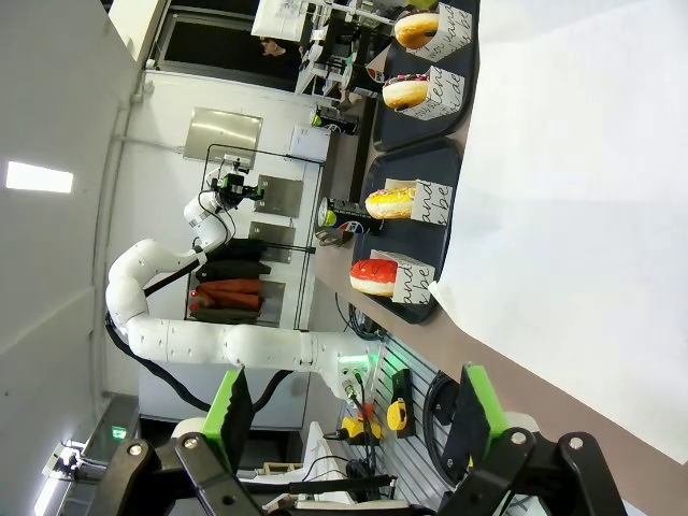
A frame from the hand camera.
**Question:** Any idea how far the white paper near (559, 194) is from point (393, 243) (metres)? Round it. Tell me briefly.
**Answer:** The real-world distance between the white paper near (559, 194) and point (393, 243) is approximately 0.4 meters.

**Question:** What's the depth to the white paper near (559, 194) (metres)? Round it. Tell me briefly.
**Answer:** Looking through the camera, the white paper near (559, 194) is about 0.3 meters away.

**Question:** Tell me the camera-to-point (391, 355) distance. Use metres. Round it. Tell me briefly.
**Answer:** The distance between the lens and point (391, 355) is 0.9 meters.

